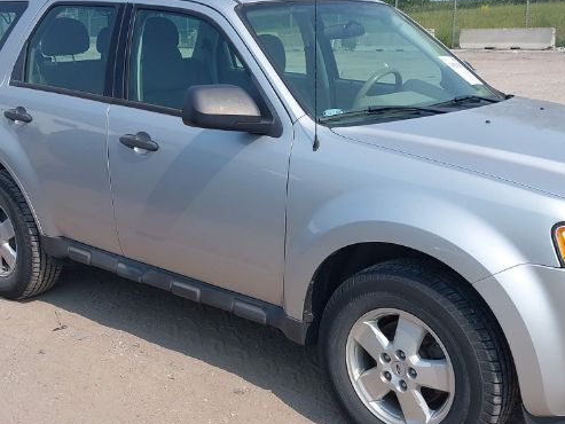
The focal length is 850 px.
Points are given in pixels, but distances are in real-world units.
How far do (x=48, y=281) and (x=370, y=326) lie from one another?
8.56 ft

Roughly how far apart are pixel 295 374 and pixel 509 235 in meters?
1.74

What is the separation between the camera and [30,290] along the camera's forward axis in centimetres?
540

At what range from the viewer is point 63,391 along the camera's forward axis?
14.1 feet

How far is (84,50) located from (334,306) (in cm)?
223

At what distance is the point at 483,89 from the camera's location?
15.2ft

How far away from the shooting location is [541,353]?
304 cm

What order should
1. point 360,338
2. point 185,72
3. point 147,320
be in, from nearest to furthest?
point 360,338 → point 185,72 → point 147,320

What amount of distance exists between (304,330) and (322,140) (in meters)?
0.87

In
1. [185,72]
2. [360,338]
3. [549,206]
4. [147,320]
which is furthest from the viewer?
[147,320]

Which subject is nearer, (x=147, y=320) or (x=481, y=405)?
(x=481, y=405)

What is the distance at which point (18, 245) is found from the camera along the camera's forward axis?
5.28 metres

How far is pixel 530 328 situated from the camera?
303 centimetres

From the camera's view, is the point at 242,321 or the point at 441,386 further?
the point at 242,321

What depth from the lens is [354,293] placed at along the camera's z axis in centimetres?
354

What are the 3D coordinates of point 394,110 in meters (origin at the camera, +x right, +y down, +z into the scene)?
(0.53, -0.48, 4.00)

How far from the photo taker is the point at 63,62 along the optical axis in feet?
16.3

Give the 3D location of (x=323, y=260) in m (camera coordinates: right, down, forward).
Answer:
(0.18, 0.21, 3.64)

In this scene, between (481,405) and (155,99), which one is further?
(155,99)

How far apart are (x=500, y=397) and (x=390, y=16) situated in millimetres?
2533

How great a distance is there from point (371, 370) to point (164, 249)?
4.40 ft

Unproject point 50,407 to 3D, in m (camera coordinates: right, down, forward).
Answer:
(-1.12, 0.94, 4.13)

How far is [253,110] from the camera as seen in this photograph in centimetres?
377
